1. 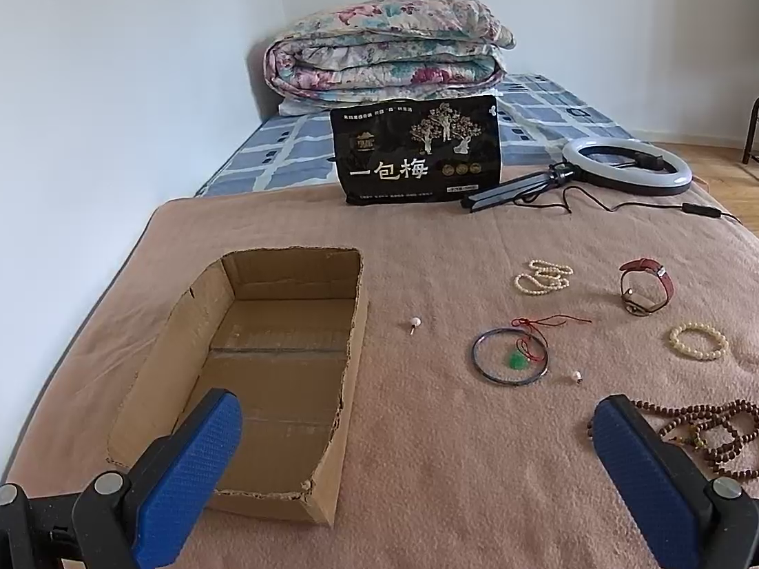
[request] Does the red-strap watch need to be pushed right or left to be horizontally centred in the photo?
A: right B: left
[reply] B
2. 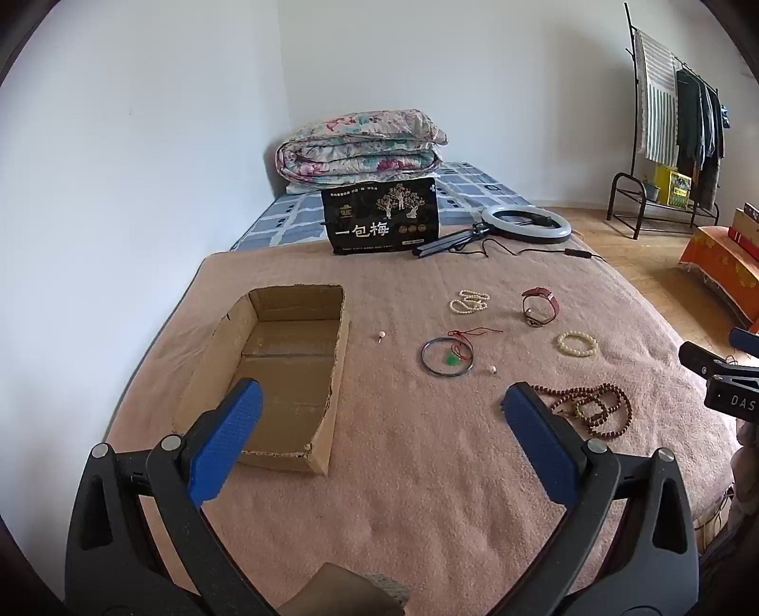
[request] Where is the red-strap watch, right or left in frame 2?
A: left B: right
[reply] B
